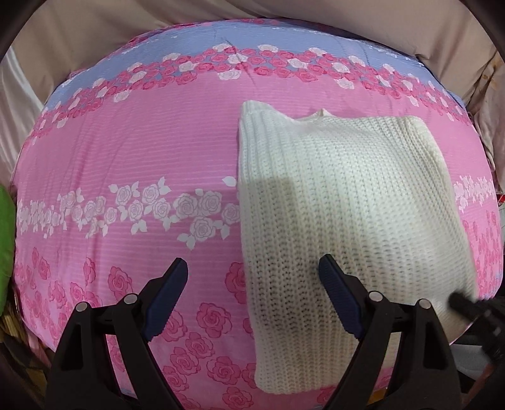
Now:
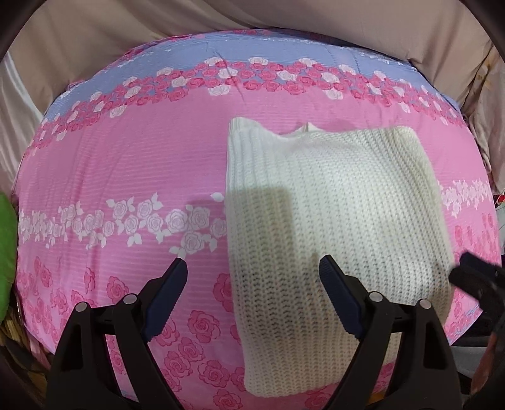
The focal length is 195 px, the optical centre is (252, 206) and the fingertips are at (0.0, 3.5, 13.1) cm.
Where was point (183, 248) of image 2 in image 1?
[192, 236]
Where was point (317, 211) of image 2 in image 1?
[334, 192]
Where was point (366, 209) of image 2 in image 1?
[384, 193]
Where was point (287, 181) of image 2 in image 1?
[303, 160]
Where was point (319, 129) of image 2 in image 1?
[332, 115]
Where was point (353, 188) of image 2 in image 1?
[370, 170]
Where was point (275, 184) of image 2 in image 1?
[291, 163]
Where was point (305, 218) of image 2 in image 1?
[322, 199]
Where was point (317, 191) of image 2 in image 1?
[334, 172]
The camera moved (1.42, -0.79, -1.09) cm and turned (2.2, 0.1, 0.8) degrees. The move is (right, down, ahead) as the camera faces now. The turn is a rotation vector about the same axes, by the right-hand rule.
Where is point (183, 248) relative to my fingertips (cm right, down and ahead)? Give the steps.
Same point in image 1: (192, 236)
Lens distortion: small
Corrected for the turn = (192, 236) rotated by (-2.2, -0.1, -0.8) degrees = (192, 245)
Disparity in x = 192 - 183 = 9 px, too small to triangulate
Estimated depth ≈ 19.1 cm
Right of the camera ≈ -7.2 cm
Down from the camera ≈ 4.5 cm
From the fingertips = (right, down, depth) - fingertips = (-7.2, 4.5, 19.1) - (0.0, 3.5, 13.1) = (-7.2, 1.0, 6.0) cm
If I closed now, would that point be between the fingertips? no
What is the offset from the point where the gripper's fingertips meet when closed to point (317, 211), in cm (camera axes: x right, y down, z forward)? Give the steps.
Same point in image 1: (334, 192)
Lens distortion: too large to triangulate
Estimated depth ≈ 13.8 cm
Right of the camera ≈ 4.8 cm
Down from the camera ≈ 0.4 cm
From the fingertips = (right, down, depth) - fingertips = (4.8, 0.4, 13.8) - (0.0, 3.5, 13.1) = (4.8, -3.1, 0.7) cm
If I closed now, would that point be between the fingertips? no
